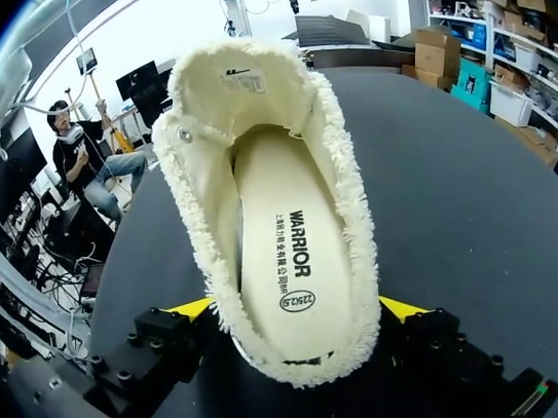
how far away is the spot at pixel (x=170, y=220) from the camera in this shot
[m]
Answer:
The distance between the lens and the spot at pixel (x=170, y=220) is 0.195 m.
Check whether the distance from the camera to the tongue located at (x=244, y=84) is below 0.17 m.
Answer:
Yep.
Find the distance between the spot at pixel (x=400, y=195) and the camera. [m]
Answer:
Seen from the camera, the spot at pixel (x=400, y=195) lies at a depth of 0.162 m.
